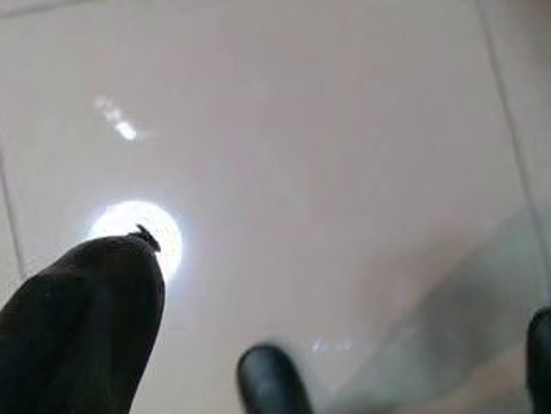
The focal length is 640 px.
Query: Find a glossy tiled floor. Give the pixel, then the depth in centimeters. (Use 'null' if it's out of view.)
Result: (273, 97), 70 centimetres
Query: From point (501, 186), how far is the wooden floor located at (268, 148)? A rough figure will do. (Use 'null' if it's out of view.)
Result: null
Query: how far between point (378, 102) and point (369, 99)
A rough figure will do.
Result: 1 centimetre
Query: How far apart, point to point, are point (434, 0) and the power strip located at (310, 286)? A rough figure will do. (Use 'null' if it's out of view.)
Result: null
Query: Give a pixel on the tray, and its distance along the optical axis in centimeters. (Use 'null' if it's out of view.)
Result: null
